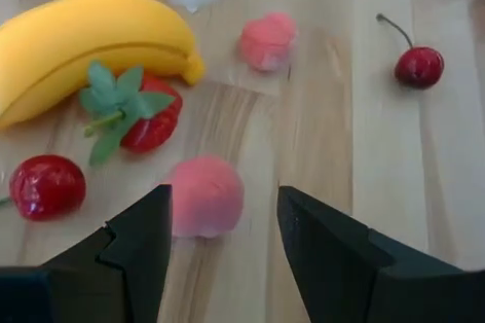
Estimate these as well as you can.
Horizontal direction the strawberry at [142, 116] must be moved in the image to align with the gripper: right.
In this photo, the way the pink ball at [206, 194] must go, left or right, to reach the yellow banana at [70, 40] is left.
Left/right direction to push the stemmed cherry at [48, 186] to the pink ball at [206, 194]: right.
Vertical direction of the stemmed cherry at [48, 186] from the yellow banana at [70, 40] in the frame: down
